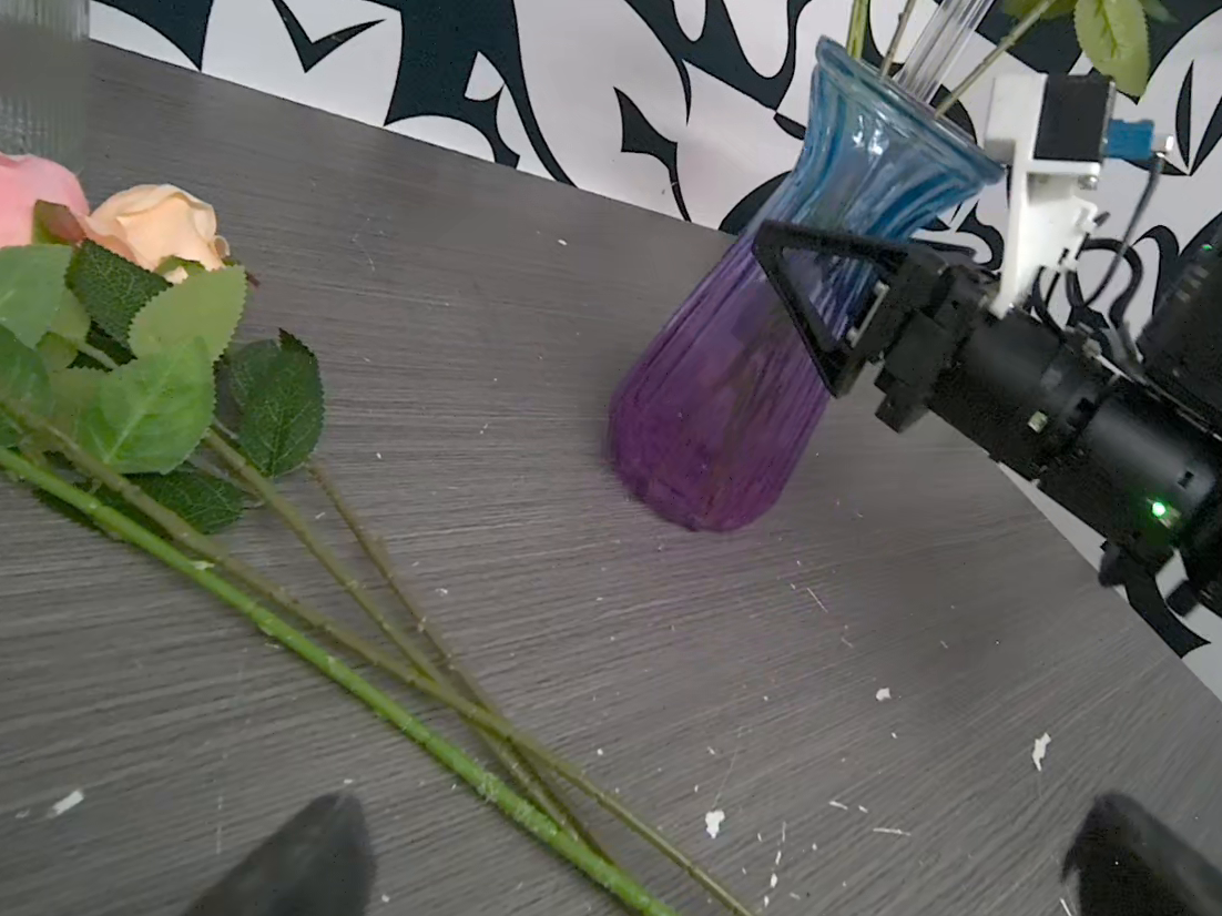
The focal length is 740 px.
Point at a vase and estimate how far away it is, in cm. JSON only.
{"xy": [719, 404], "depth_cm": 37.4}
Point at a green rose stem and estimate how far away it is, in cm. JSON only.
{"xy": [489, 787], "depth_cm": 23.9}
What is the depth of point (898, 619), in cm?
44.7
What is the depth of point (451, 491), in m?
0.333
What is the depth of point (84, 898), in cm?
17.7
